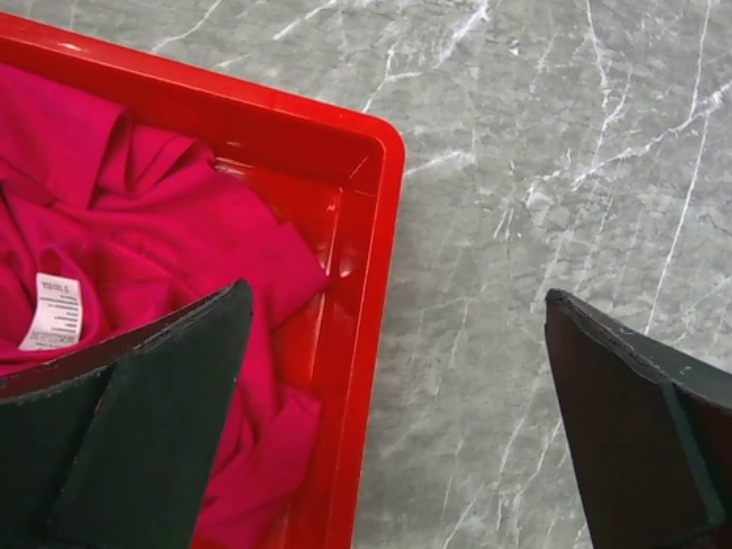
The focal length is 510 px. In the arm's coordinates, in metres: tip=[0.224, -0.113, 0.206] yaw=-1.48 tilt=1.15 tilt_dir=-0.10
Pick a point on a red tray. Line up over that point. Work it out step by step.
Red tray: at (375, 176)
Where the gripper would land: (293, 329)
Gap right in the picture ≈ 0.030 m
Gap up in the picture ≈ 0.084 m
Picture right, in the arm's axes = (cos(yaw), sin(yaw)) = (cos(-1.48), sin(-1.48)) = (0.091, -0.996)
Picture up, in the arm's axes = (-sin(yaw), cos(yaw)) = (0.996, 0.091)
Move = gap right × picture right + gap up × picture up = 0.030 × (0.091, -0.996) + 0.084 × (0.996, 0.091) = (0.086, -0.022) m
Goal = tip + move = (0.224, -0.113) + (0.086, -0.022) = (0.310, -0.135) m
Length of the move = √(0.086² + (-0.022)²) = 0.089 m
Lined up to begin with (within 0.02 m)? 0.089 ≥ 0.02, so no
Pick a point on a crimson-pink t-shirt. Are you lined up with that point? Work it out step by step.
Crimson-pink t-shirt: at (131, 222)
Where the gripper would land: (293, 329)
Gap right in the picture ≈ -0.096 m
Gap up in the picture ≈ 0.057 m
Picture right, in the arm's axes = (cos(yaw), sin(yaw)) = (cos(-1.48), sin(-1.48)) = (0.091, -0.996)
Picture up, in the arm's axes = (-sin(yaw), cos(yaw)) = (0.996, 0.091)
Move = gap right × picture right + gap up × picture up = -0.096 × (0.091, -0.996) + 0.057 × (0.996, 0.091) = (0.048, 0.101) m
Goal = tip + move = (0.224, -0.113) + (0.048, 0.101) = (0.272, -0.012) m
Length of the move = √(0.048² + 0.101²) = 0.112 m
Lined up (within 0.02 m)? 0.112 ≥ 0.02, so no
